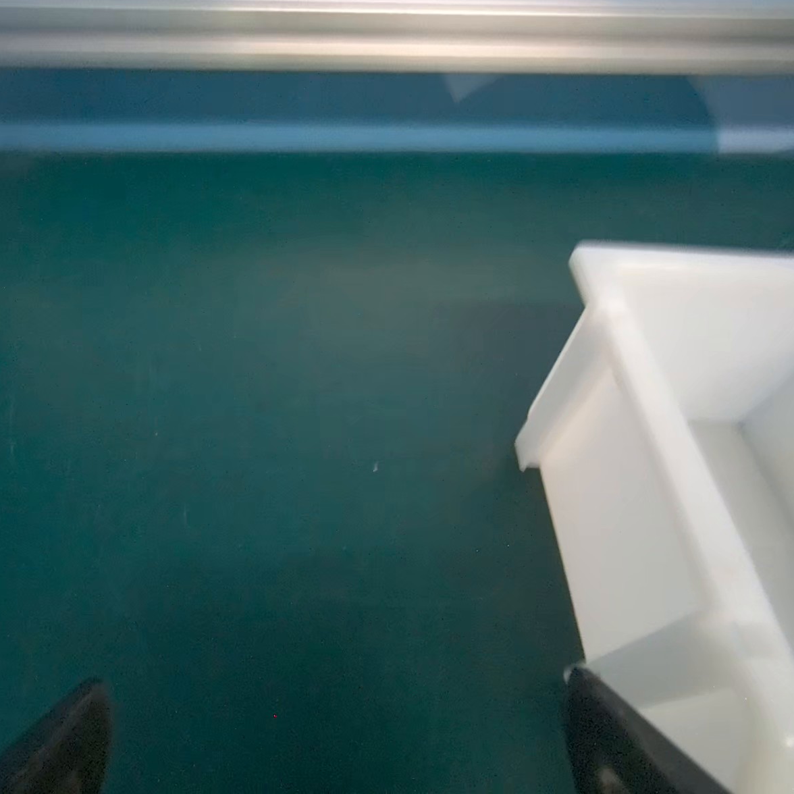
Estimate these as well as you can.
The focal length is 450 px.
The distance separating the end bin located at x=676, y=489 from the fingertips is 85 millimetres.
